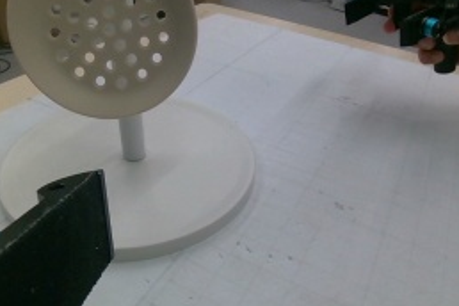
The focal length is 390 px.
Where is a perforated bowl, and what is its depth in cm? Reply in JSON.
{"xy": [102, 11], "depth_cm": 24.6}
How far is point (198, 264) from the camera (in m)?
0.261
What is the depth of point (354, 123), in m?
0.438
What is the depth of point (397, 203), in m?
0.334
